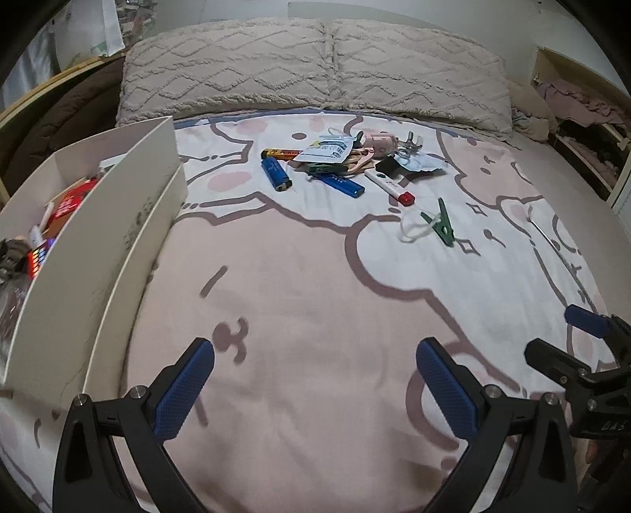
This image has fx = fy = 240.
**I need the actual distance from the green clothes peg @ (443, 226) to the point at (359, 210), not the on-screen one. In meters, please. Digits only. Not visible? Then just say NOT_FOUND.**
0.097

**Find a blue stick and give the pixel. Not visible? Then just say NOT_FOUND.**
(342, 184)

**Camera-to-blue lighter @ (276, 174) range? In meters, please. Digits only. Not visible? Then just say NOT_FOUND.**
0.297

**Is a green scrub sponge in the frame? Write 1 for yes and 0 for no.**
0

